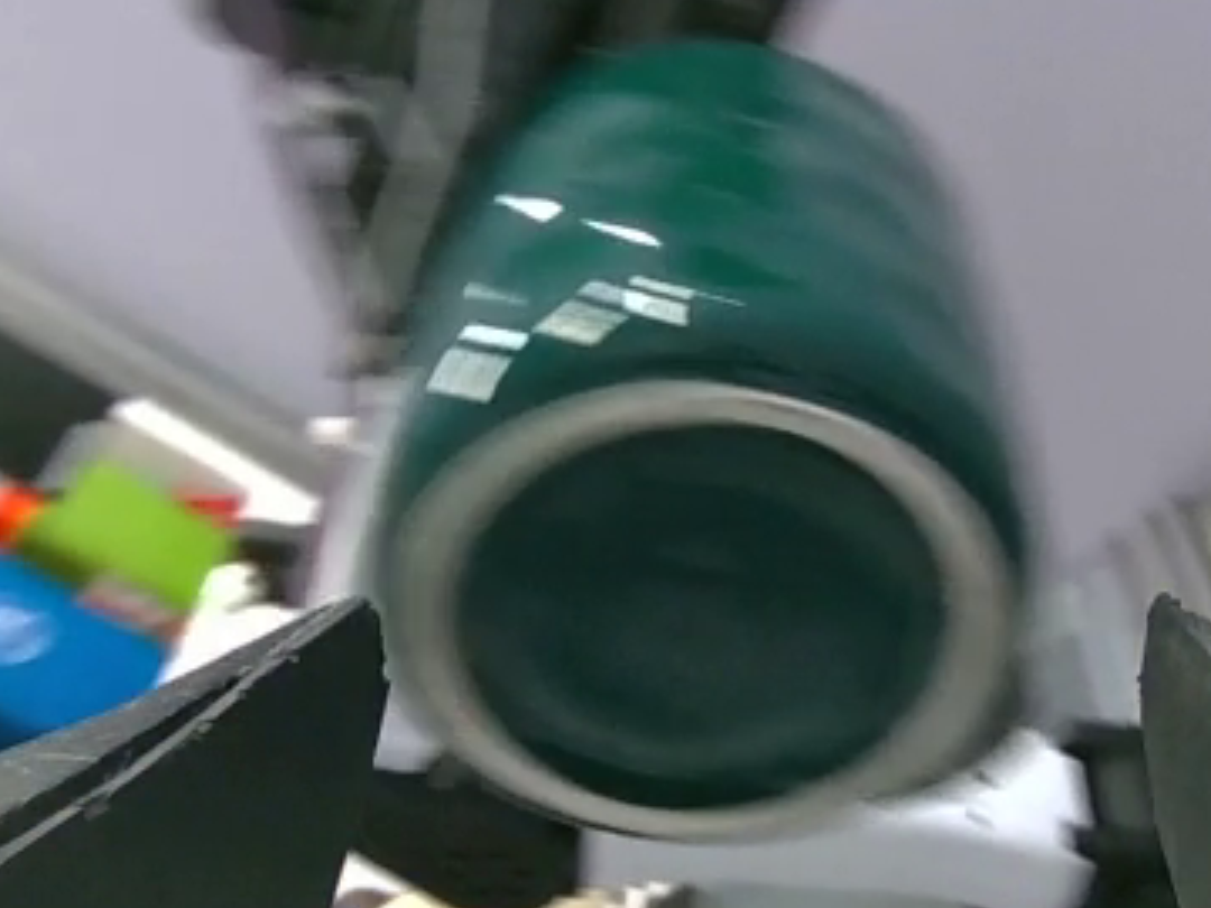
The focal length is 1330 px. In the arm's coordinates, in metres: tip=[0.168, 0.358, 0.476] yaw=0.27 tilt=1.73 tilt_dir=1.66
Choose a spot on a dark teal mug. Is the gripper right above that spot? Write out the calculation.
Dark teal mug: at (714, 442)
Going straight down, the gripper lands at: (756, 632)
Error right in the picture ~ 0.014 m (measured in the arm's xy plane; from this camera angle, the point appears left of the landing spot)
Error up in the picture ~ 0.003 m
Picture right, in the arm's axes = (cos(yaw), sin(yaw)) = (cos(0.27), sin(0.27)) = (0.964, 0.267)
Picture up, in the arm's axes = (-sin(yaw), cos(yaw)) = (-0.267, 0.964)
Move = error right * picture right + error up * picture up = 0.014 * (0.964, 0.267) + 0.003 * (-0.267, 0.964) = (0.013, 0.007) m
Goal = tip + move = (0.168, 0.358) + (0.013, 0.007) = (0.181, 0.365) m
Length of the move = sqrt(0.013**2 + 0.007**2) = 0.015 m
Lined up (within 0.02 m)? 0.015 < 0.02, so yes
